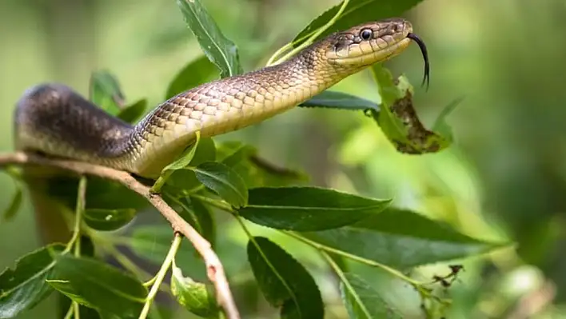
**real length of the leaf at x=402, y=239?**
Based on the photo, the length of the leaf at x=402, y=239 is estimated at 8.4 centimetres.

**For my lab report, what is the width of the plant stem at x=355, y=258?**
The span of the plant stem at x=355, y=258 from edge to edge is 0.2 centimetres.

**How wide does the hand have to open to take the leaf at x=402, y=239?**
A grasp on the leaf at x=402, y=239 requires a jaw opening of about 2.4 centimetres.

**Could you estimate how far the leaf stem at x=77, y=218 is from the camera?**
The camera depth at the leaf stem at x=77, y=218 is 40.0 centimetres.

